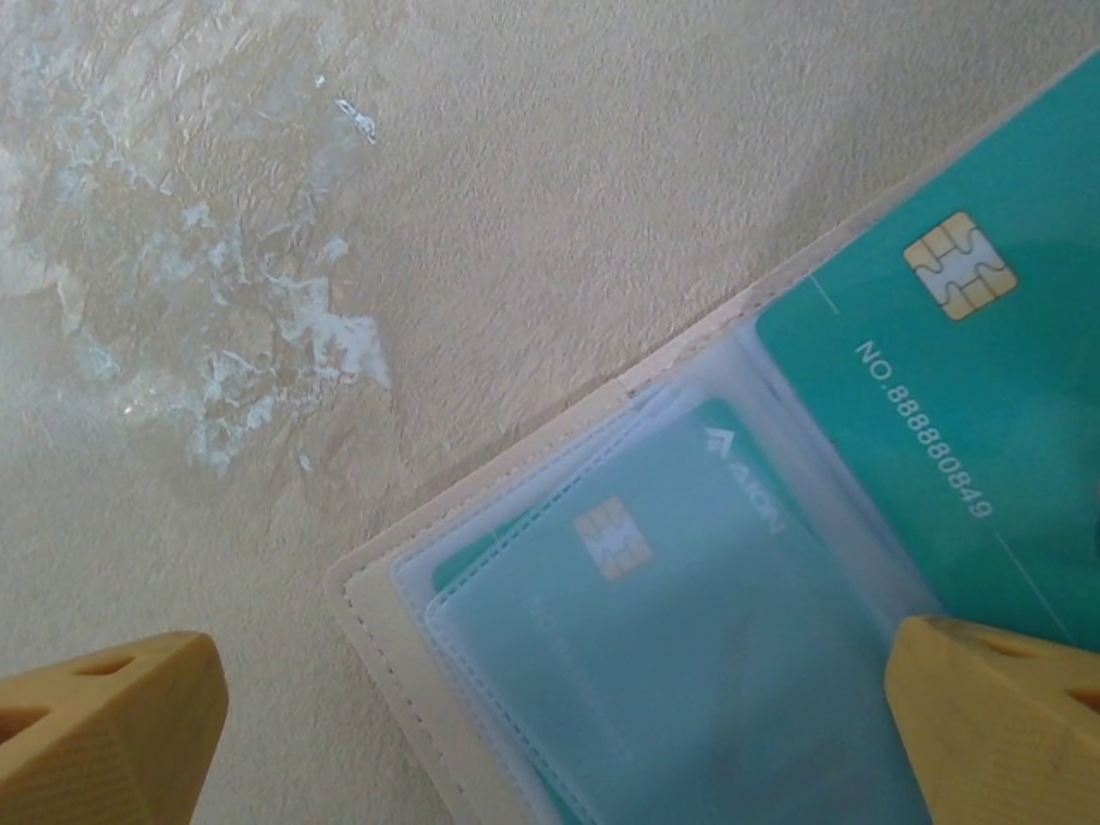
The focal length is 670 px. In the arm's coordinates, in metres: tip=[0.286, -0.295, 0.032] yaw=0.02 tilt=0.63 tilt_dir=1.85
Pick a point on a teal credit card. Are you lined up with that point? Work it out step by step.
Teal credit card: pixel (678, 653)
Where the gripper would land, going straight down: (558, 641)
Error right in the image ≈ 0.018 m
Error up in the image ≈ 0.000 m
Image right, in the arm's axes = (cos(yaw), sin(yaw)) = (cos(0.02), sin(0.02)) = (1.000, 0.020)
Image up, in the arm's axes = (-sin(yaw), cos(yaw)) = (-0.020, 1.000)
Move = error right × image right + error up × image up = 0.018 × (1.000, 0.020) + 0.000 × (-0.020, 1.000) = (0.018, 0.000) m
New position = tip + move = (0.286, -0.295) + (0.018, 0.000) = (0.304, -0.295) m
Distance to move = √(0.018² + 0.000²) = 0.018 m
Lined up (within 0.02 m)? 0.018 < 0.02, so yes
